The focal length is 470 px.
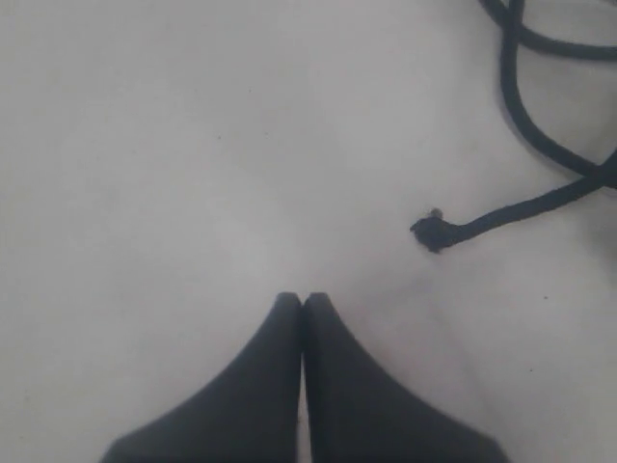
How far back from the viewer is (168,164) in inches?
9.03

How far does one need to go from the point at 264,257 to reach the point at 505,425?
117 millimetres

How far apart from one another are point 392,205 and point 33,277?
0.17 metres

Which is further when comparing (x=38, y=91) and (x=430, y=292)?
(x=38, y=91)

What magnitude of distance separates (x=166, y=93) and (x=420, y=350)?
0.17 metres

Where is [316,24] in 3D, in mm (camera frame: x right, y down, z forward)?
(5, -94, 241)

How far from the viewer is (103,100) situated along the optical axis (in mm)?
243

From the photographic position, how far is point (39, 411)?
205mm

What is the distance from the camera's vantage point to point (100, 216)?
0.742ft

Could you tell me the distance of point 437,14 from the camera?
0.769 feet

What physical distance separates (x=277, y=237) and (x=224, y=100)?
0.246 feet

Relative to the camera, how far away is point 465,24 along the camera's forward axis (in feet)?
0.76

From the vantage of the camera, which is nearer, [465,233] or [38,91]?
[465,233]

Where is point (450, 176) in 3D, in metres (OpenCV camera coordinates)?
(0.064, -0.015, 0.213)

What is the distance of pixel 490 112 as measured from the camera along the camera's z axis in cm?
21.8

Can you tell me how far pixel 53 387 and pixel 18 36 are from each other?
0.18m

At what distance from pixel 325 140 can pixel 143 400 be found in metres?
0.14

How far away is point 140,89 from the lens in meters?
0.24

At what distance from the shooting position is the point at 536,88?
21.9 centimetres

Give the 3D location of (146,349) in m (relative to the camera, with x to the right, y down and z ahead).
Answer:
(-0.070, 0.061, 0.208)
